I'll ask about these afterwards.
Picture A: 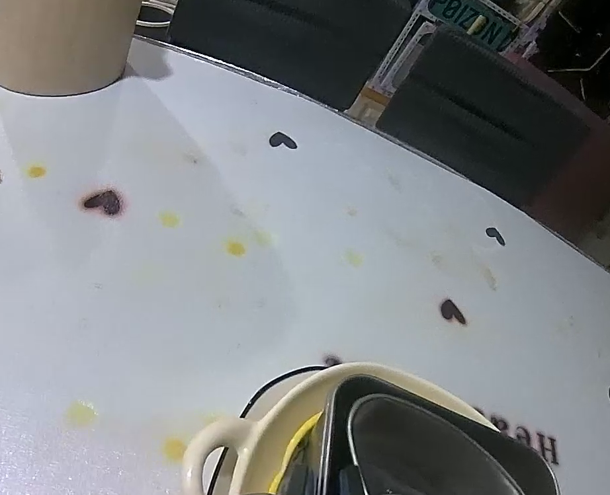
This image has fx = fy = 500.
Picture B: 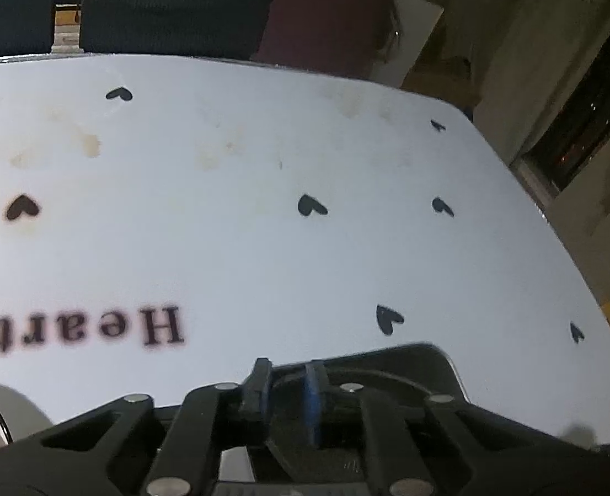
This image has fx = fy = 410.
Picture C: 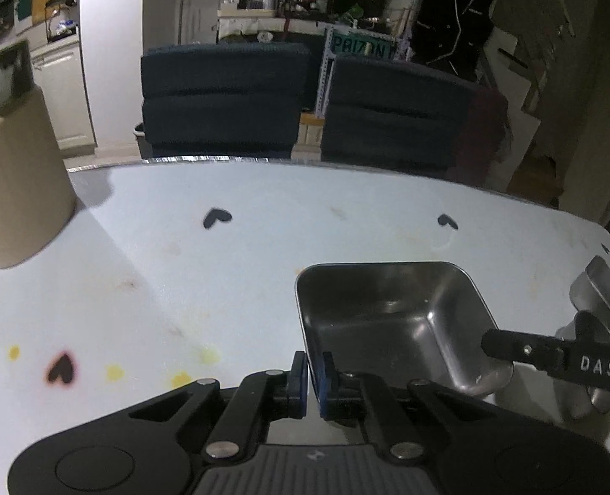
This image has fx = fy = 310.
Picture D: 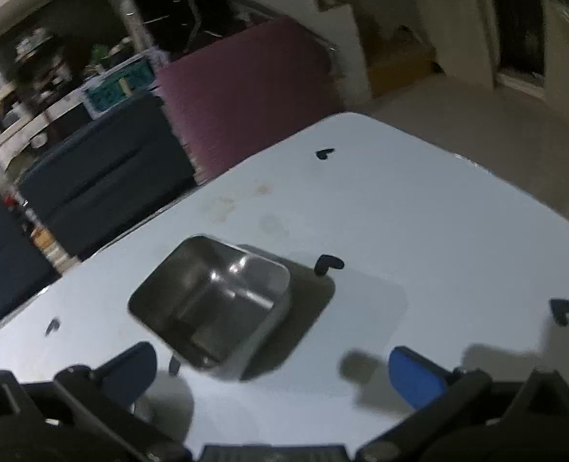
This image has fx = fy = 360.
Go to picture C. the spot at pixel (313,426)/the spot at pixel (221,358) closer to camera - The spot at pixel (313,426).
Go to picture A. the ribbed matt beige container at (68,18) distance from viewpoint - 35 centimeters.
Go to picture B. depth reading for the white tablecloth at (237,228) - 29 centimeters.
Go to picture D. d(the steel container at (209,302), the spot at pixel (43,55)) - 191 centimeters.
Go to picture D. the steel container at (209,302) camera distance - 32 centimeters.
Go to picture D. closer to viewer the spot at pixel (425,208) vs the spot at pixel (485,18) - The spot at pixel (425,208).
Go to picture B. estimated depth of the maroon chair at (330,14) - 158 centimeters.
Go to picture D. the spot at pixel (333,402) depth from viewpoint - 22 centimeters.
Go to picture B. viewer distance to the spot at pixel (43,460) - 6 centimeters.
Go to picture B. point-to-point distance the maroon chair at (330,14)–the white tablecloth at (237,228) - 164 centimeters.
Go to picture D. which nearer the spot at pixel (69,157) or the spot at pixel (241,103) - The spot at pixel (69,157).
